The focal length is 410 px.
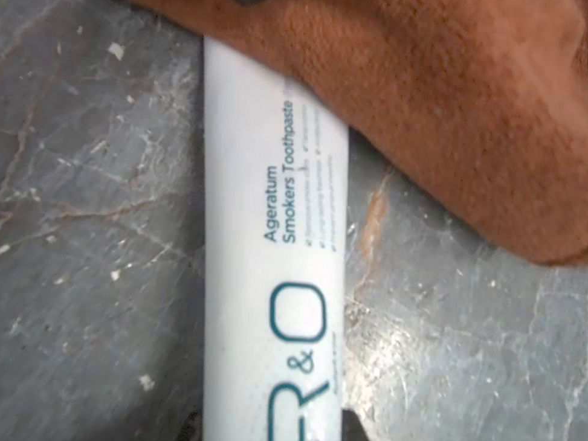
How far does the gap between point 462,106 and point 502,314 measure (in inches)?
2.64

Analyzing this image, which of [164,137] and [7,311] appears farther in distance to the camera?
[164,137]

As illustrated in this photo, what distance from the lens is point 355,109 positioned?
0.349 ft

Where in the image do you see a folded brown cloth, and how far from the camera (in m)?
(437,69), 0.099 m

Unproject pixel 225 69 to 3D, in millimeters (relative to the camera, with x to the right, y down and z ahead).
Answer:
(-19, -38, 107)

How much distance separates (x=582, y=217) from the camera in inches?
4.37

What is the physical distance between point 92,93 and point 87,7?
0.025 m

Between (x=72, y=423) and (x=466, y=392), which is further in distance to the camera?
(x=466, y=392)

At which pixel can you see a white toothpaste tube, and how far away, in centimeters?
(275, 251), 8.6 centimeters

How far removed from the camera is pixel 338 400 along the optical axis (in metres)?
0.082

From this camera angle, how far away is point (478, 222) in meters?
0.123

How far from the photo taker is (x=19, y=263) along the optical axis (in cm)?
9.3

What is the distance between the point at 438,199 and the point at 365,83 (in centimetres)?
4.2

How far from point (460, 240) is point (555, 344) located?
0.044 metres

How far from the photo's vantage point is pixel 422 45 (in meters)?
0.097

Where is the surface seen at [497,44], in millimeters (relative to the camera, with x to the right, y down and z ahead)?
(46, -38, 95)

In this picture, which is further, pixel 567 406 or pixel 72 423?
pixel 567 406

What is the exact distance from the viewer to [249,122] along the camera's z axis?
3.89 inches

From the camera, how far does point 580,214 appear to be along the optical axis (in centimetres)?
11.1
